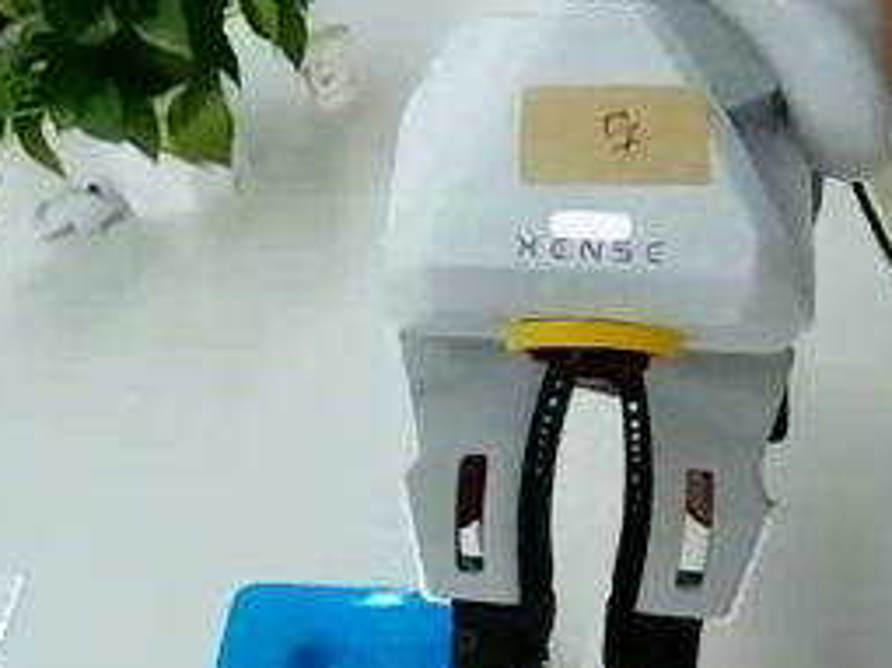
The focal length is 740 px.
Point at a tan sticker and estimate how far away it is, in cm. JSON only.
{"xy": [603, 138], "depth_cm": 9.4}
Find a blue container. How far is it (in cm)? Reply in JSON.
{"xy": [323, 662], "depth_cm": 31.5}
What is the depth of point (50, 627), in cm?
33.3
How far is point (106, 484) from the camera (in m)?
0.408
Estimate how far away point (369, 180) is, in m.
0.629
